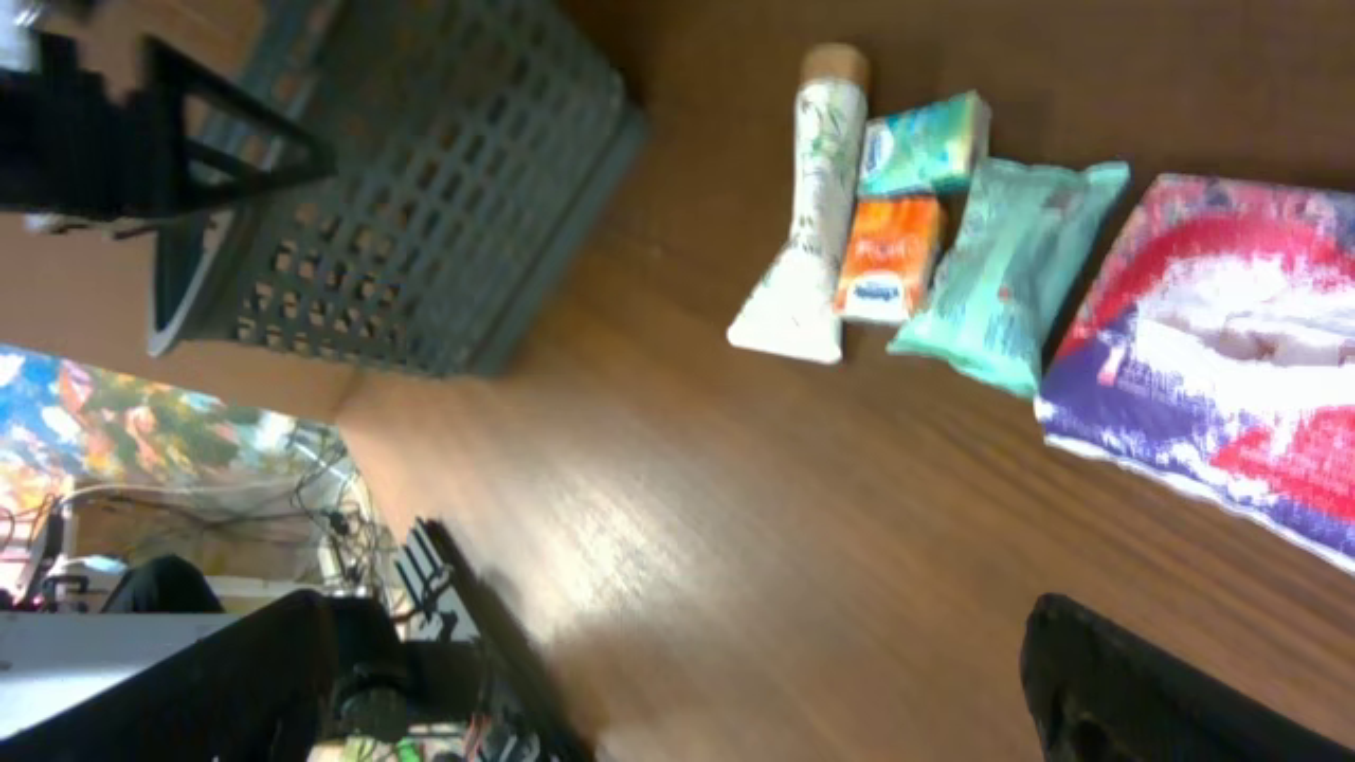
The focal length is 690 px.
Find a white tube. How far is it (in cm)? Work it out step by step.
Location: (788, 324)
Endpoints: (783, 354), (813, 49)
Span in the image = sqrt((813 - 783)^2 + (354 - 49)^2) = 306 px
Physical span: about 21.4 cm
Distance = focal length * physical span / span in the image = 690 * 21.4 / 306 = 48.3 cm
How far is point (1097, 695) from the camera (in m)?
0.078
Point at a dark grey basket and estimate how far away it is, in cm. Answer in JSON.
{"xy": [388, 267], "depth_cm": 57.4}
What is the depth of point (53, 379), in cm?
195.8
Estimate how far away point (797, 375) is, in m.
0.465
